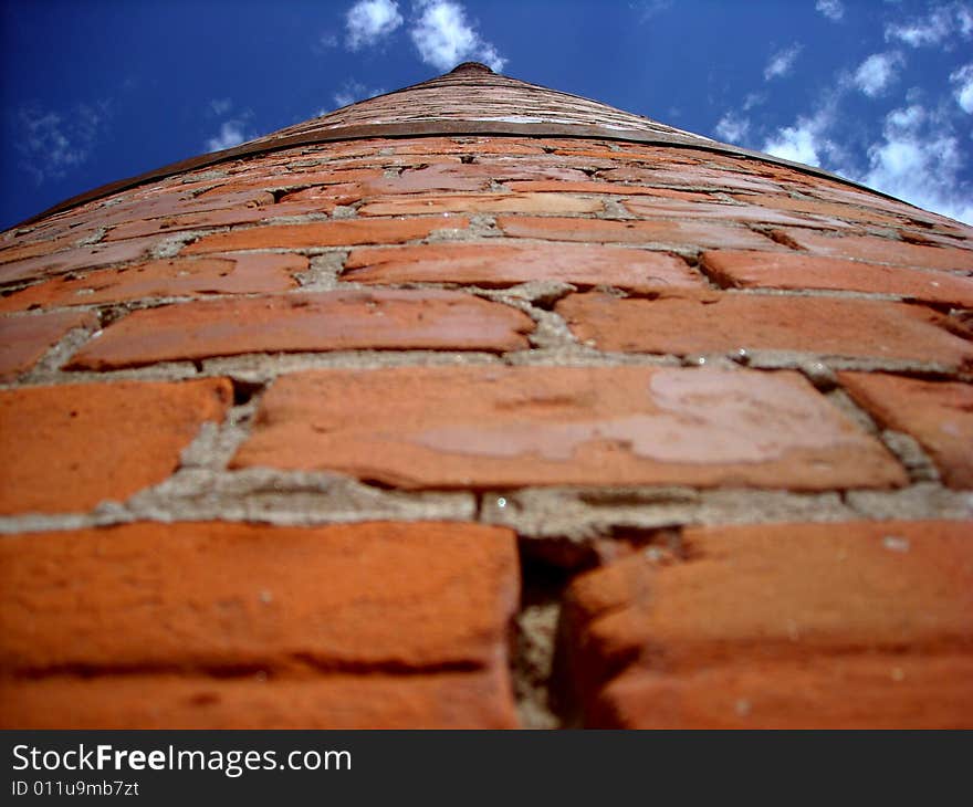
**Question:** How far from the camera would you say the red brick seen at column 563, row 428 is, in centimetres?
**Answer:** The red brick seen at column 563, row 428 sits about 23.1 centimetres away.

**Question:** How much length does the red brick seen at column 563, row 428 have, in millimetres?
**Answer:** Around 210 millimetres long.

